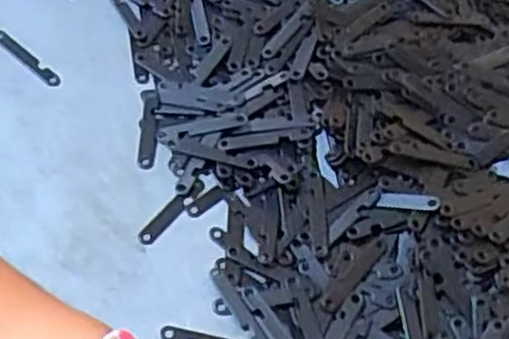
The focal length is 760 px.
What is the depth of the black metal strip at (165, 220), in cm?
40.3
